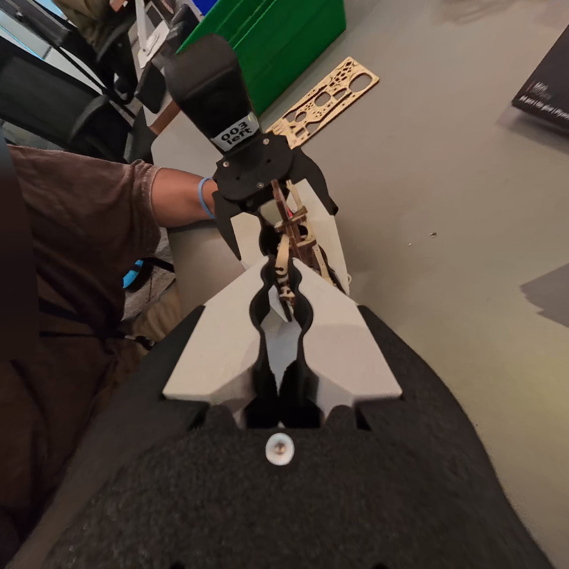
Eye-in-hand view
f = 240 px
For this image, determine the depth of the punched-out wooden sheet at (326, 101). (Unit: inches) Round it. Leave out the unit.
14

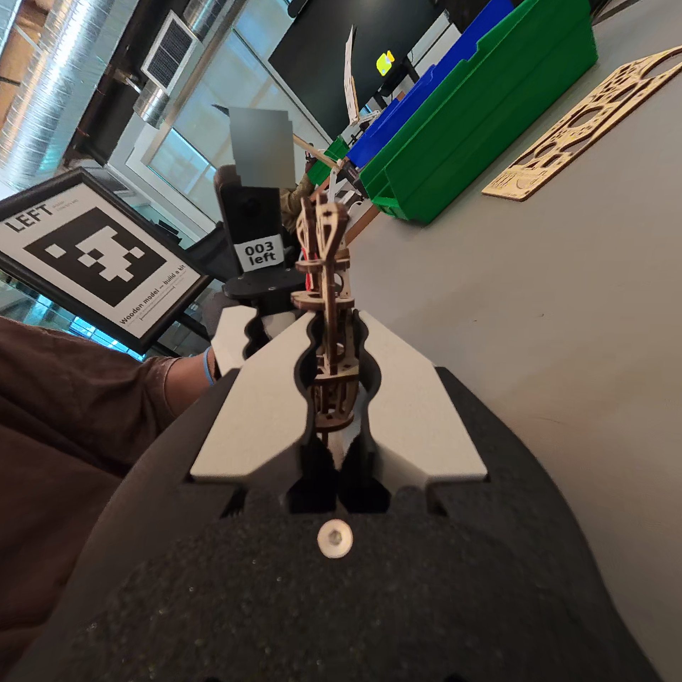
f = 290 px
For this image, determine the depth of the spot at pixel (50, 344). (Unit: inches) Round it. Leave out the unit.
13

